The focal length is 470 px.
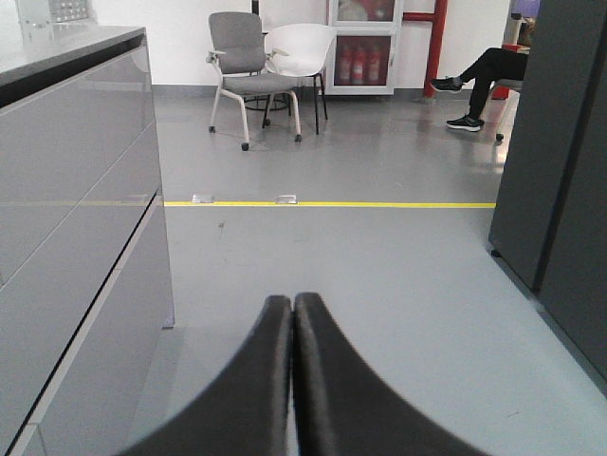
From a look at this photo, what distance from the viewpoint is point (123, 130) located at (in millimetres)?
997

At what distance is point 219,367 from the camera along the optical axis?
1399 millimetres

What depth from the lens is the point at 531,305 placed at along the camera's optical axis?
1707mm

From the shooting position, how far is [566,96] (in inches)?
59.07

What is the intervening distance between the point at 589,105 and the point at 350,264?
0.996 m

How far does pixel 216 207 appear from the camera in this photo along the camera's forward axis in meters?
2.430

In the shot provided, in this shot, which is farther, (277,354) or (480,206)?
(480,206)

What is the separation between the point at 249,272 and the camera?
1873 mm

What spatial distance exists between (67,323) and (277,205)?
1.757 m

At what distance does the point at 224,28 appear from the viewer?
342.5 centimetres

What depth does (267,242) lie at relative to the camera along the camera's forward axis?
2.102 metres

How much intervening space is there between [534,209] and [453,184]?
1.107 meters

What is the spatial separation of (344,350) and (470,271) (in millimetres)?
1969

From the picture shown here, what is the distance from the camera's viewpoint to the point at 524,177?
175.0 cm

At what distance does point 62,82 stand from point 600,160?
4.538 feet

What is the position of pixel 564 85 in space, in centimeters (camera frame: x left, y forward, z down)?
(-87.6, 151.1, -38.8)

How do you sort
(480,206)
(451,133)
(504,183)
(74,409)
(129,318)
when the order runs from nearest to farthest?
(74,409) < (129,318) < (504,183) < (480,206) < (451,133)

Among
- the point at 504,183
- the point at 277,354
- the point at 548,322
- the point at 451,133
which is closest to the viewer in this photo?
the point at 277,354

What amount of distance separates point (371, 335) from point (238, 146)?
2139mm

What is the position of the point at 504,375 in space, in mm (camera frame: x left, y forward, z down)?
(-629, 1394, 496)

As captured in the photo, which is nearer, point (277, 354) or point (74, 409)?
point (277, 354)

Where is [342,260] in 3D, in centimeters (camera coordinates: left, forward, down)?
(-21.8, 197.3, 22.5)
